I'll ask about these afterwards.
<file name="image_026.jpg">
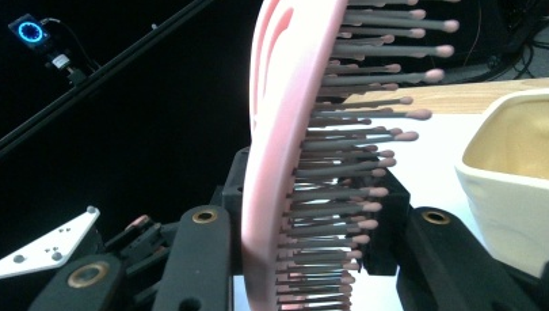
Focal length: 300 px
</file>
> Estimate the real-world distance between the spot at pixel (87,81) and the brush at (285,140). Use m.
Looks like 1.104m.
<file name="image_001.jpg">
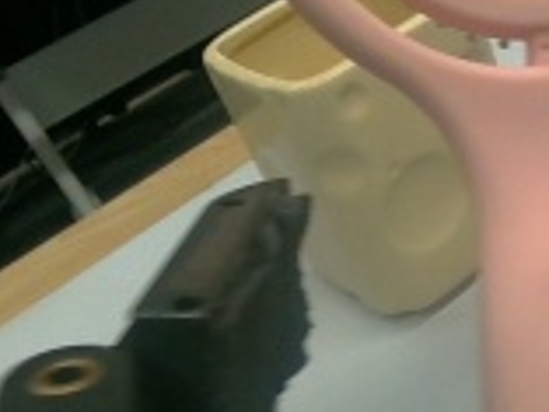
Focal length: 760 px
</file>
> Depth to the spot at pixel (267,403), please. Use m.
Its depth is about 0.090m.
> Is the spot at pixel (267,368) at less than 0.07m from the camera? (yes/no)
No
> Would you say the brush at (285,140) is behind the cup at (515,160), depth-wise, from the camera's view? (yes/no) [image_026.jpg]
No
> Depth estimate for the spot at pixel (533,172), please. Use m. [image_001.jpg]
Close to 0.089m.
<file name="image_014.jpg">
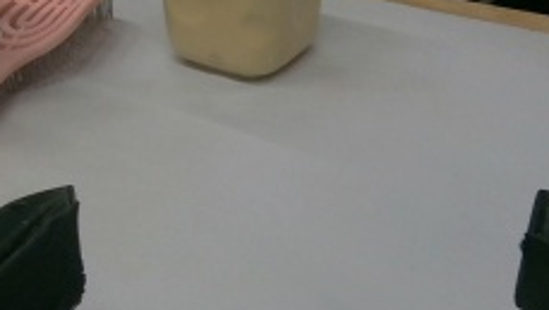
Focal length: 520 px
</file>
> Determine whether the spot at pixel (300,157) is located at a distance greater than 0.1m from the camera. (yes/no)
Yes
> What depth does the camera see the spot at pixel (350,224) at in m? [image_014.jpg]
Depth: 0.222m.
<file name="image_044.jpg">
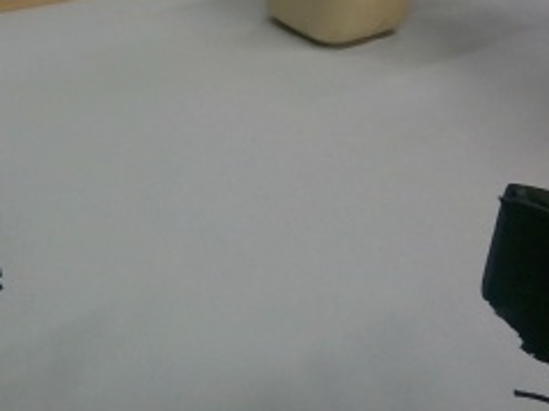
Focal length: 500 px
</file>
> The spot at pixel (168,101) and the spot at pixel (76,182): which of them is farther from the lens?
I'd go with the spot at pixel (168,101).
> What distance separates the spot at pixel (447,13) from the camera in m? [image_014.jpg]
It's roughly 0.434m from the lens.
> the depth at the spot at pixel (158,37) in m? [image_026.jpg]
The depth is 1.024m.
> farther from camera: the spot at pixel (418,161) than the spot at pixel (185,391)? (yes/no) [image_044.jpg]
Yes
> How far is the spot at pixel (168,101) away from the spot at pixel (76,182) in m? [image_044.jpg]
About 0.084m apart.
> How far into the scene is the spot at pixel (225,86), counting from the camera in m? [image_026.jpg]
About 1.197m.
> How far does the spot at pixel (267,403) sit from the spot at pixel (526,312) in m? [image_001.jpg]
The distance is about 0.032m.
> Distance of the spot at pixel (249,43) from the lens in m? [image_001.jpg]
0.300m, roughly.
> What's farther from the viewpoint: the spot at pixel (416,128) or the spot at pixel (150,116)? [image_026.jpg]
The spot at pixel (150,116) is farther.
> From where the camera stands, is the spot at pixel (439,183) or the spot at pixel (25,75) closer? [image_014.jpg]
Should be the spot at pixel (439,183).
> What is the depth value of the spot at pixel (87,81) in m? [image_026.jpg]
Looks like 0.948m.
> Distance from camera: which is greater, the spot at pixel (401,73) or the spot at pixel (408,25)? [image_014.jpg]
The spot at pixel (408,25) is deeper.
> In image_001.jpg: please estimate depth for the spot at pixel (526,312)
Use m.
I'd estimate 0.087m.
